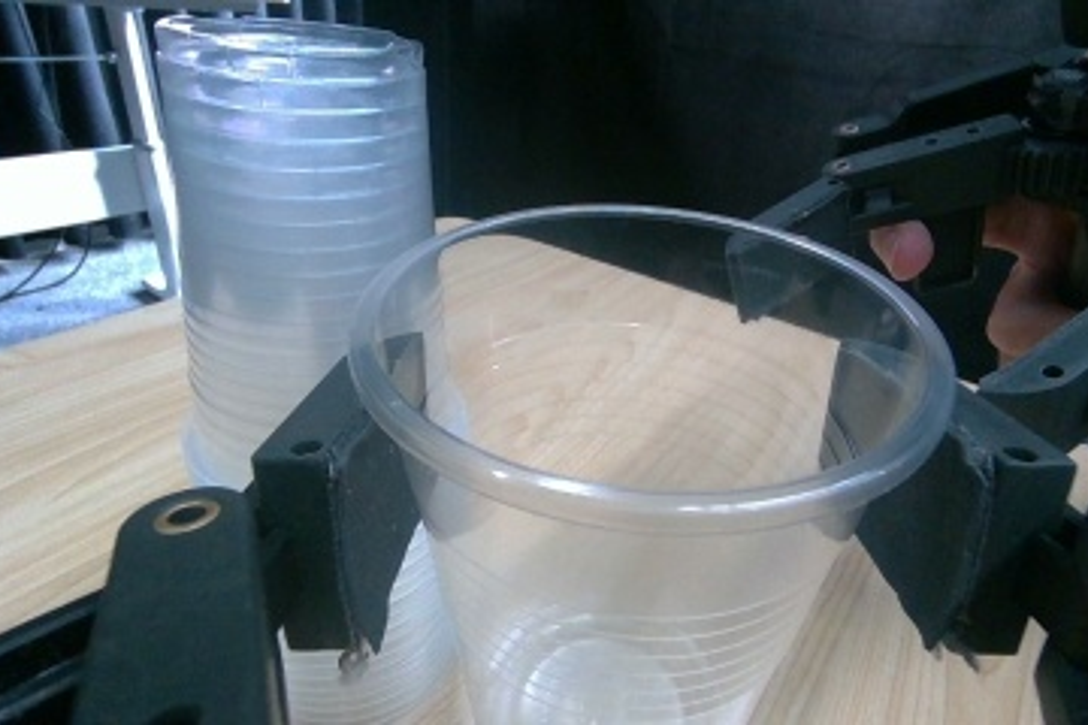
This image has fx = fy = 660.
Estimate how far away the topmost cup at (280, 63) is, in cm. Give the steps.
Actual size: about 4.7 cm
Endpoints: (160, 59), (420, 69)
Apparent size = sqrt((420 - 160)^2 + (69 - 59)^2) = 260 px
Distance = focal length * actual size / apparent size = 660 * 4.7 / 260 = 11.9 cm
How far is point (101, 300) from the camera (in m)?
1.577
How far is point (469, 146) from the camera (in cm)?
145.6
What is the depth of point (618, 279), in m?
0.119
